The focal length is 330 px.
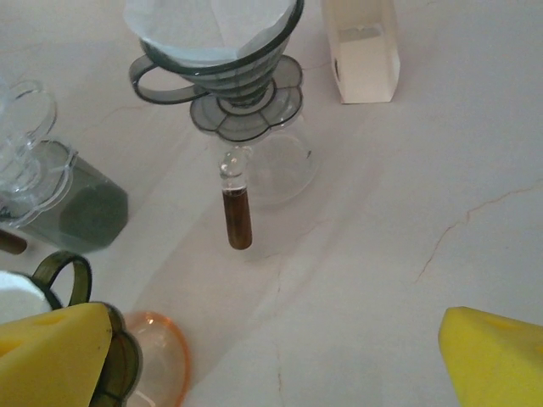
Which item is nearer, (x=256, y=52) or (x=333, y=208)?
(x=256, y=52)

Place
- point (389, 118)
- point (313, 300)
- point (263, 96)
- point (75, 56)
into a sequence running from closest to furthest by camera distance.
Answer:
1. point (263, 96)
2. point (313, 300)
3. point (389, 118)
4. point (75, 56)

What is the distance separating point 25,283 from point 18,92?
1.574ft

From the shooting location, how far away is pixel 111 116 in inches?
17.67

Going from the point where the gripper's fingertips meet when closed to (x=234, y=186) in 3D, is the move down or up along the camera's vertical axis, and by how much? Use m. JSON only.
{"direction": "up", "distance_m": 0.047}

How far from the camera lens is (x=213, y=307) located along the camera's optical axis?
1.036ft

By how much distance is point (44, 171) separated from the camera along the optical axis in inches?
11.46

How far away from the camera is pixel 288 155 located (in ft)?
1.220

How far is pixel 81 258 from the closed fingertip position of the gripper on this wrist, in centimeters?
15.6

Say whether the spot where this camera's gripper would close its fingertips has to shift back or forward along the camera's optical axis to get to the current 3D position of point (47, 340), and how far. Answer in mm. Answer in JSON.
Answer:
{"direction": "back", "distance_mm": 24}

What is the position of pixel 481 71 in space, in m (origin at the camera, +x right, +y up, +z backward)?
(0.240, 0.150, -0.375)

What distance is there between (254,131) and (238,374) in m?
0.206

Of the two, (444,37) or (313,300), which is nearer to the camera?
(313,300)

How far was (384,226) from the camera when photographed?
1.048ft

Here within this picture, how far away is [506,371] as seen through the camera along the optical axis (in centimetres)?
6.9

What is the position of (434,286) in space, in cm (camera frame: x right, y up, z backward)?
(14.4, -7.2, -28.9)

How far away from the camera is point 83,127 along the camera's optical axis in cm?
44.9

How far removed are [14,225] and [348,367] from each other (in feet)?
1.004

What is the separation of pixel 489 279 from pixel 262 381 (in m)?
0.214

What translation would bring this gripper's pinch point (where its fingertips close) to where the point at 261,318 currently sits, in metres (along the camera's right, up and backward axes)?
(-0.009, -0.071, -0.210)

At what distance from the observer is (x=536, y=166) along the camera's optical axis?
0.318 meters

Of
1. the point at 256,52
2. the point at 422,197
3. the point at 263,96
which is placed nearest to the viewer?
the point at 256,52

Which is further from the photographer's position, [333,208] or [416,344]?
[333,208]

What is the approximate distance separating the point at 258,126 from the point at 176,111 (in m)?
0.220

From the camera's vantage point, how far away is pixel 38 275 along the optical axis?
18.2cm

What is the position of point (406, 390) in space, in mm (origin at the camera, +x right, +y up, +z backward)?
(108, -148, -261)

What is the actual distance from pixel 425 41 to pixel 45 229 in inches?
18.41
